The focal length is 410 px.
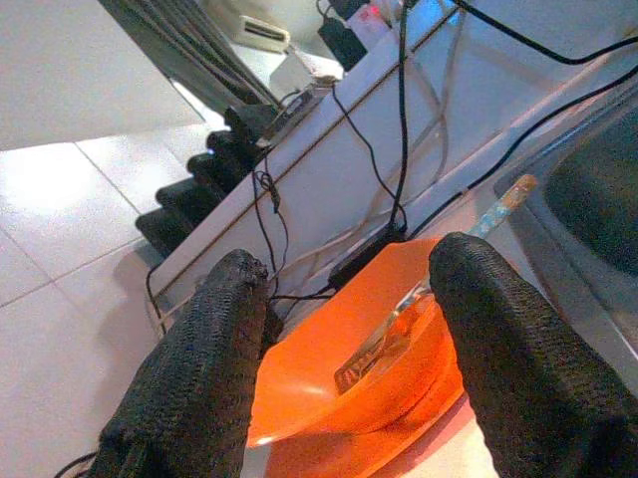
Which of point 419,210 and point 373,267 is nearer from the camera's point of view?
point 373,267

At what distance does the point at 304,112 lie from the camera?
22.22 inches

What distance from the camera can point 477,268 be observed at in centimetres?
8.3

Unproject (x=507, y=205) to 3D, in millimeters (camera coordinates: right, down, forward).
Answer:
(76, -15, 162)

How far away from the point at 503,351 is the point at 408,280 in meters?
0.27

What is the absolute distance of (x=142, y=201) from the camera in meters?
0.94

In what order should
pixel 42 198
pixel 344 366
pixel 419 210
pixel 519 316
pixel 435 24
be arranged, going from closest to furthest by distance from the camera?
pixel 519 316 < pixel 344 366 < pixel 435 24 < pixel 419 210 < pixel 42 198

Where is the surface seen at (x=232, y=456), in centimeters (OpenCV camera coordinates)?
(-1.6, 3.9, 7.3)

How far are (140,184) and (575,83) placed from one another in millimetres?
891

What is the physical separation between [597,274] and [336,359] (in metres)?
0.21

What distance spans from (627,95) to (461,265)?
482 millimetres

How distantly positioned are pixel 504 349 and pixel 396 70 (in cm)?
52.7

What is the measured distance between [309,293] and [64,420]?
1.355ft

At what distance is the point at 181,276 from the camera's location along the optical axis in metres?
0.80

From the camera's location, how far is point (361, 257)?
0.60 m

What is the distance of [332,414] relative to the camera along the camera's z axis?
207 millimetres

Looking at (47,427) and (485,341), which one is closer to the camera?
(485,341)

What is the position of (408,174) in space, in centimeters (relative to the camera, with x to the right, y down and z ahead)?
(12.9, -9.9, 58.9)

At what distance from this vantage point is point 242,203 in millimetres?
671

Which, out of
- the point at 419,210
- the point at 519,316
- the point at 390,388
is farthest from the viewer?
the point at 419,210

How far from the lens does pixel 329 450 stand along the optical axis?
0.811 ft

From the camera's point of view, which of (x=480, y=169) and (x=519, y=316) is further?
(x=480, y=169)

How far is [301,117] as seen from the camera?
0.57 metres
